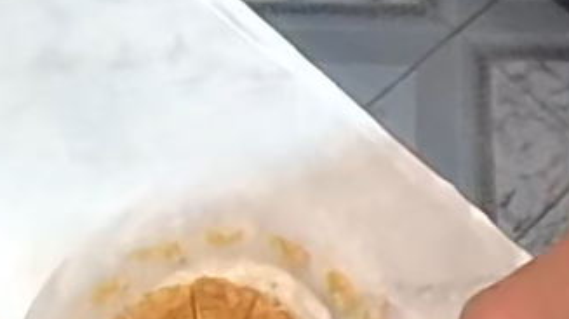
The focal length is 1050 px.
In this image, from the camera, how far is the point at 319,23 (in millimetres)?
1624

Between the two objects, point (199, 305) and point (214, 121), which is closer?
point (199, 305)

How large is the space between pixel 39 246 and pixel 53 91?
4.27 inches

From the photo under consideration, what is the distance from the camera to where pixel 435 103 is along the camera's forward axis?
1.557 m

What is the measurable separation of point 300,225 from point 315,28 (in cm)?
99.8

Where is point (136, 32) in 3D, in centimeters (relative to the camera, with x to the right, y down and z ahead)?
(-9.9, -8.6, 70.8)

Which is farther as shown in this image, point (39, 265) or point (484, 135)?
point (484, 135)

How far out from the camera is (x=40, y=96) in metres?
0.700

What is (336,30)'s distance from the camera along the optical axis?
1.616m

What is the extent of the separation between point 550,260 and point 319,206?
0.910 feet

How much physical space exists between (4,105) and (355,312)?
0.887 feet

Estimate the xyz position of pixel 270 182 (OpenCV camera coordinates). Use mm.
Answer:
(-9, 14, 662)

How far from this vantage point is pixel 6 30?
2.373ft

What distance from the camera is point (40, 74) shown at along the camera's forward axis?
27.80 inches

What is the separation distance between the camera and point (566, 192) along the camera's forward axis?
1468 mm

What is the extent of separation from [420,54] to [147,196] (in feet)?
3.210

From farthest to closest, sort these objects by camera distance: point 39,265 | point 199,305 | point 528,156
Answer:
point 528,156
point 39,265
point 199,305

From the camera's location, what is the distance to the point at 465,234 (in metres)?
0.635

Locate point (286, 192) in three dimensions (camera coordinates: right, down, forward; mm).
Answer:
(1, 21, 658)

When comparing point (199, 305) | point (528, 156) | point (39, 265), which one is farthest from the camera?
point (528, 156)

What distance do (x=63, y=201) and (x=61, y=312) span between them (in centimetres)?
8.1

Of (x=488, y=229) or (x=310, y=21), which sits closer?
(x=488, y=229)

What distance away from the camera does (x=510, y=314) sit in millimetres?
384
